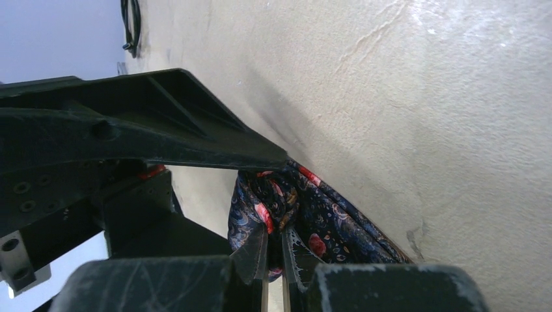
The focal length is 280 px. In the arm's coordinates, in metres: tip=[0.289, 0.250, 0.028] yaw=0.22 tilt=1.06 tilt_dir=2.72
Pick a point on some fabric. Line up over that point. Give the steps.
Fabric: pixel (284, 198)
Going straight down, the gripper lands at: (310, 219)
Error right in the picture ≈ 0.003 m
Error up in the picture ≈ 0.017 m
Picture right, in the arm's axes = (cos(yaw), sin(yaw)) = (cos(0.22), sin(0.22)) = (0.976, 0.218)
Picture up, in the arm's axes = (-sin(yaw), cos(yaw)) = (-0.218, 0.976)
Move = error right · picture right + error up · picture up = 0.003 · (0.976, 0.218) + 0.017 · (-0.218, 0.976) = (-0.001, 0.017) m
Target = tip + move = (0.289, 0.250) + (-0.001, 0.017) = (0.288, 0.267) m
Length of the move = √((-0.001)² + 0.017²) = 0.017 m
Lined up to begin with (within 0.02 m)? 0.017 < 0.02, so yes
